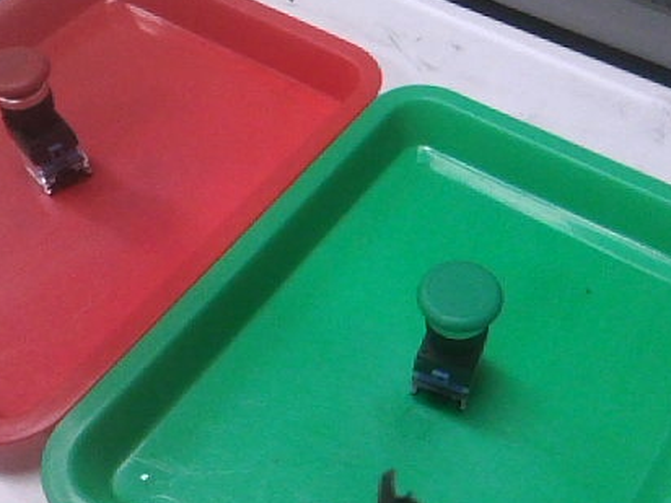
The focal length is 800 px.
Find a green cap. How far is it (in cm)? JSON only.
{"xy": [460, 293], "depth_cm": 35.3}
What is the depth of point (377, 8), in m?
0.581
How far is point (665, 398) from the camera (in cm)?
40.9
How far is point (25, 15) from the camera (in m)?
0.540
